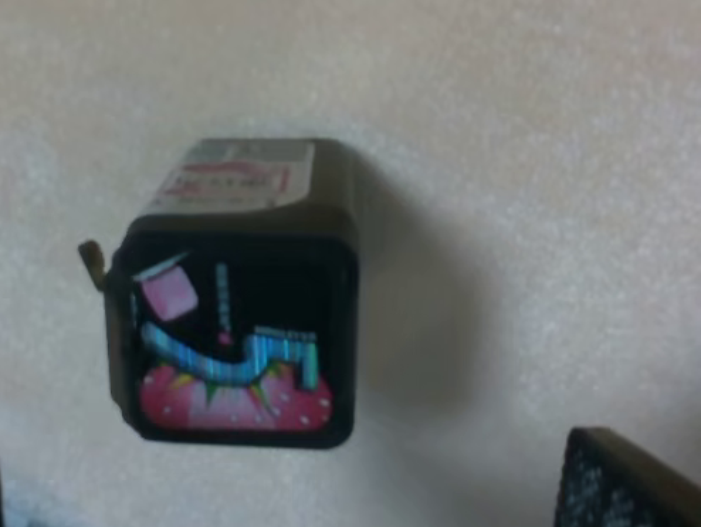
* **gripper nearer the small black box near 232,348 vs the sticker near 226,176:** the small black box
